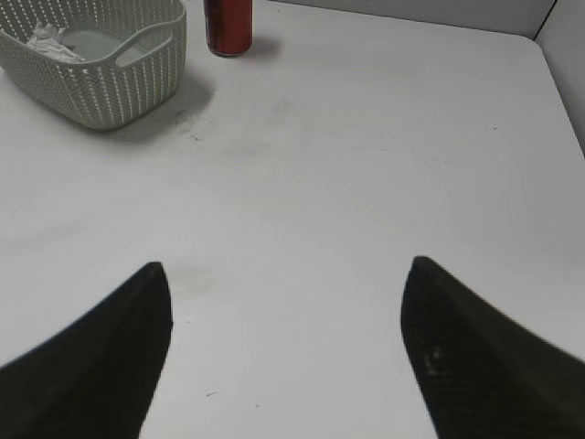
farther one between pixel 570,359 and pixel 70,198	Pixel 70,198
distance from camera to pixel 568,314	0.331 m
estimated depth of pixel 559,378	0.069 m
pixel 487,37 z-depth	0.587 m
deeper of pixel 327,88 and pixel 499,412	Pixel 327,88
distance from pixel 487,37 to pixel 568,314	0.395 m
